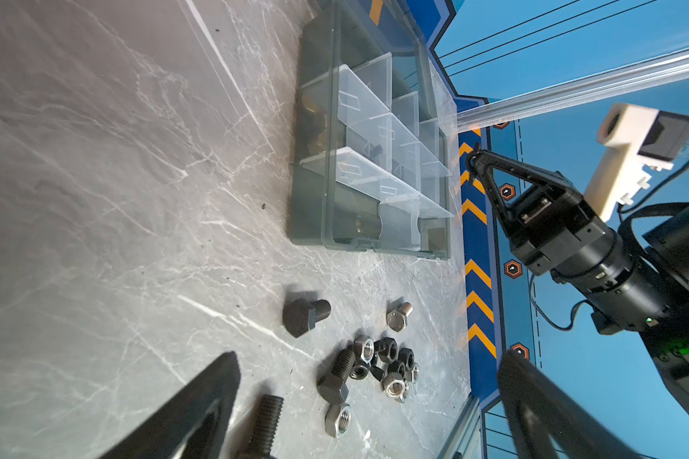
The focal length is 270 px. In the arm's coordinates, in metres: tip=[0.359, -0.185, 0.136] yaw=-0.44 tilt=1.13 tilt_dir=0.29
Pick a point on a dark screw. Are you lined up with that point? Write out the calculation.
Dark screw: pixel (303, 313)
Going straight down, the gripper lands at: (188, 329)
Offset right in the picture ≈ 0.070 m
Offset up in the picture ≈ 0.001 m
Picture right, in the arm's axes = (cos(yaw), sin(yaw)) = (cos(-0.44), sin(-0.44)) = (0.905, -0.426)
Picture up, in the arm's axes = (-sin(yaw), cos(yaw)) = (0.426, 0.905)
Move = offset right × picture right + offset up × picture up = 0.070 × (0.905, -0.426) + 0.001 × (0.426, 0.905) = (0.064, -0.029) m
Target = tip + move = (0.359, -0.185) + (0.064, -0.029) = (0.423, -0.214) m
Length of the move = √(0.064² + (-0.029)²) = 0.070 m
Lined up (within 0.02 m)? 0.070 ≥ 0.02, so no
